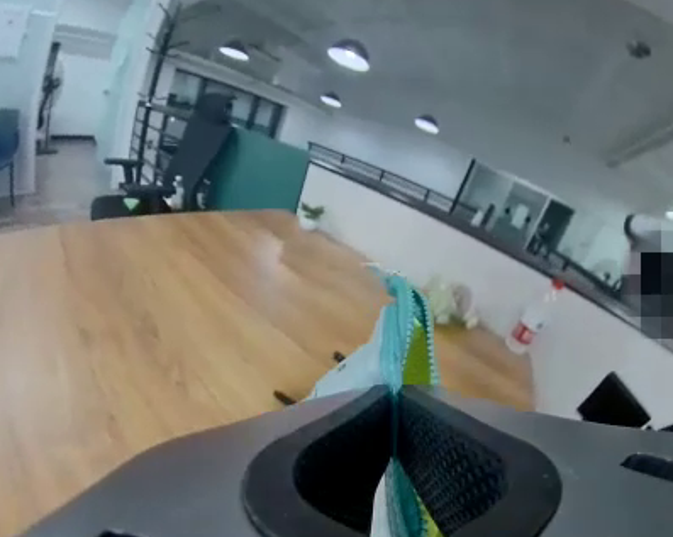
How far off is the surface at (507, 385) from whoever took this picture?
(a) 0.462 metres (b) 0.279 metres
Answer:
a
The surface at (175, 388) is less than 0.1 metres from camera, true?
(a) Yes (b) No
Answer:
b
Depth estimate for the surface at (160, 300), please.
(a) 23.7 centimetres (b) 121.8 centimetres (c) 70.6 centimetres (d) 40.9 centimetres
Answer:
d
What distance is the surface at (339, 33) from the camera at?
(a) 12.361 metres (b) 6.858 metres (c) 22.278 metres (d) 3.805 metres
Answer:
d
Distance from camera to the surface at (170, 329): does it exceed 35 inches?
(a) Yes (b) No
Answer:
b
